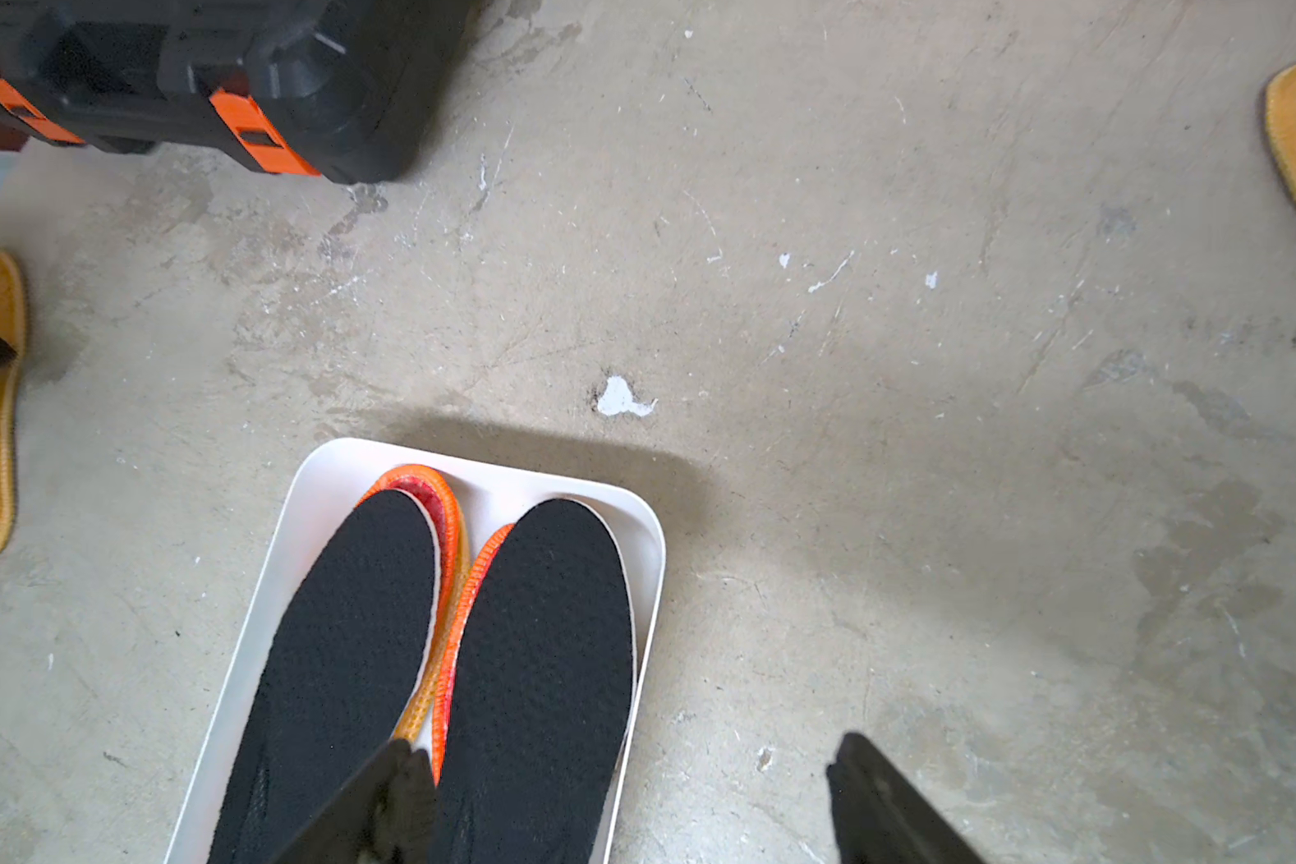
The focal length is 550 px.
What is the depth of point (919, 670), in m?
0.231
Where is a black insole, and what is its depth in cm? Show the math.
Location: (544, 671)
Edge pixels: (450, 716), (621, 744)
Apparent size = √((621 - 450)² + (744 - 716)²) = 173 px
Physical size ≈ 7.1 cm
Depth = focal length · physical size / apparent size = 550 · 7.1 / 173 = 22.6 cm
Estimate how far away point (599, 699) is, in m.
0.218
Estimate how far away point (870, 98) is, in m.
0.307
